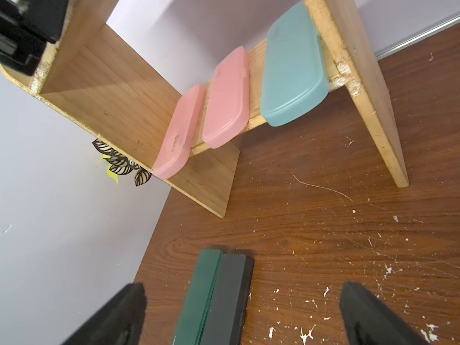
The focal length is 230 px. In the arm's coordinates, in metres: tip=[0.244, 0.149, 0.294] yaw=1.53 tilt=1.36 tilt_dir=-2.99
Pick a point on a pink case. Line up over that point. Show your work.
Pink case: at (178, 132)
Spot straight below the gripper: below the picture
Error right in the picture ≈ -0.170 m
Error up in the picture ≈ 0.304 m
Picture right, in the arm's axes = (cos(yaw), sin(yaw)) = (cos(1.53), sin(1.53)) = (0.041, 0.999)
Picture up, in the arm's axes = (-sin(yaw), cos(yaw)) = (-0.999, 0.041)
Move = error right × picture right + error up × picture up = -0.170 × (0.041, 0.999) + 0.304 × (-0.999, 0.041) = (-0.311, -0.157) m
Target = tip + move = (0.244, 0.149) + (-0.311, -0.157) = (-0.067, -0.008) m
Distance to move = √((-0.311)² + (-0.157)²) = 0.348 m
Lined up already (within 0.02 m)? 0.348 ≥ 0.02, so no
